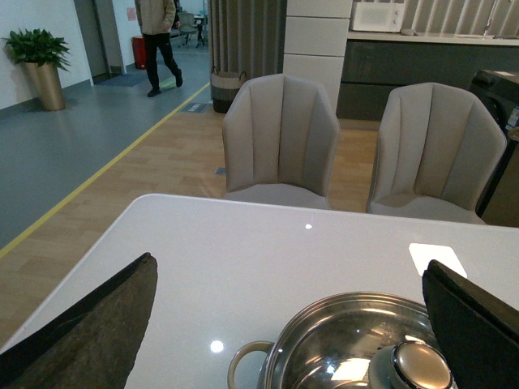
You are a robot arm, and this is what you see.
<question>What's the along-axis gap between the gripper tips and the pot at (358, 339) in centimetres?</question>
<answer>17</answer>
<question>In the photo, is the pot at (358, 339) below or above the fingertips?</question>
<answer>below</answer>
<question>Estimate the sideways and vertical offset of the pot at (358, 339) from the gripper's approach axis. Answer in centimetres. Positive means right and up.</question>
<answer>+11, -26</answer>
